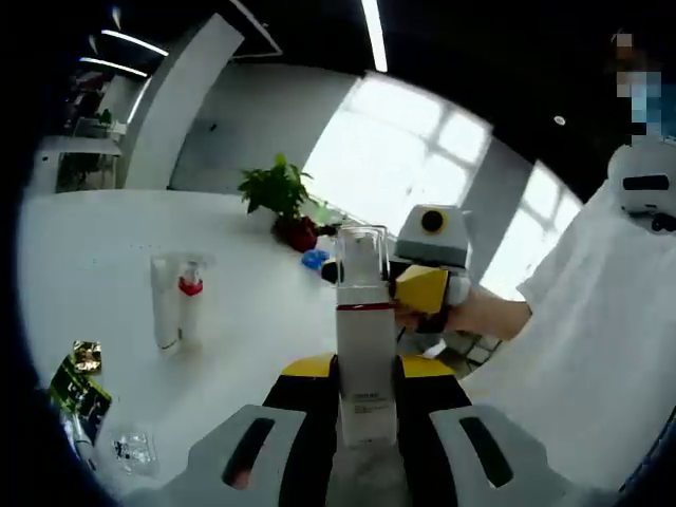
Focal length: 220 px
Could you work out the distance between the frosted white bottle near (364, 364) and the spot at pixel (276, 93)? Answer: approx. 3.09 metres
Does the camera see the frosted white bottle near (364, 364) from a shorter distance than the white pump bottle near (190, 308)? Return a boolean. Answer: true
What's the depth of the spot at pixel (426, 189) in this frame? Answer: approx. 2.22 metres
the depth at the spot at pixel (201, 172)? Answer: approx. 2.30 metres
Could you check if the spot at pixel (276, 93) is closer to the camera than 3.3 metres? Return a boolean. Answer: true
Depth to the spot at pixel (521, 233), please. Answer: approx. 2.09 metres
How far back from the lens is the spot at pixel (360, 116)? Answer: approx. 2.12 metres
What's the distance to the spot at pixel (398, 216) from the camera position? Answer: approx. 2.31 metres
